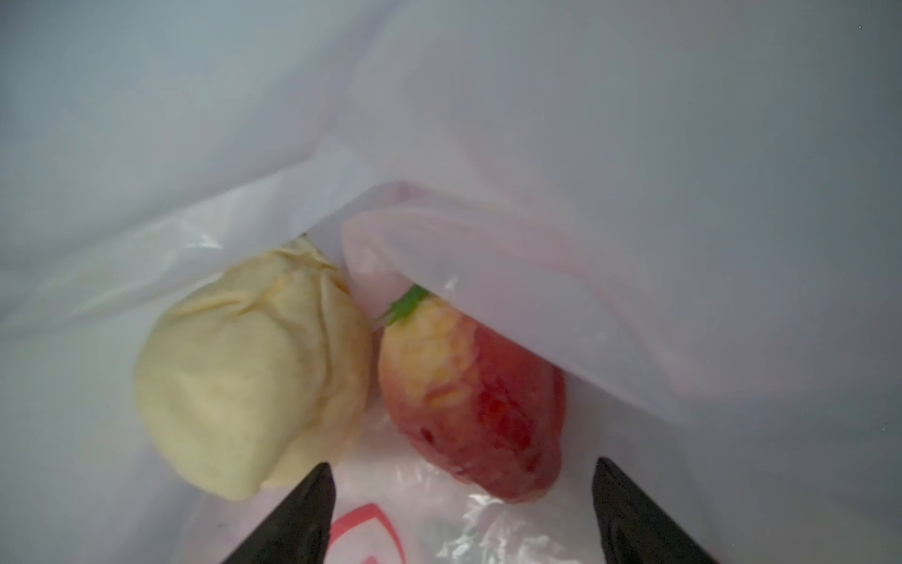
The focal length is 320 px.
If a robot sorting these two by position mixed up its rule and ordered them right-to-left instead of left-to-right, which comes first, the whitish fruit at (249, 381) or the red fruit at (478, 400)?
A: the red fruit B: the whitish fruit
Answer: A
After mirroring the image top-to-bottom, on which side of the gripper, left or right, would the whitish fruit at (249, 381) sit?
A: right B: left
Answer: B
